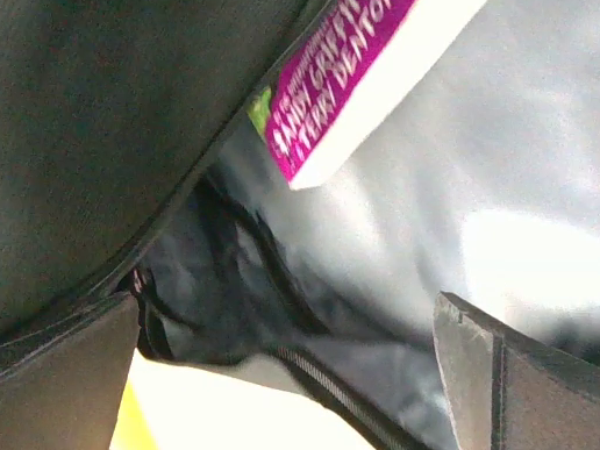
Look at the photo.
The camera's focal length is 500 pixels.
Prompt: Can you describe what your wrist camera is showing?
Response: Between the gripper's fingers is a shiny grey fabric surface with a black zipper, with a dark object on the left, a partly visible magenta and white book at the top, and something pale and yellow at the bottom.

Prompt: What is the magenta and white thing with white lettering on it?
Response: It's a book, only partly in view.

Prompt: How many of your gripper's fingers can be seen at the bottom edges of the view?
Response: Two fingers.

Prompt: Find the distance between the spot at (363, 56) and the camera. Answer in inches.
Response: 8.0 inches

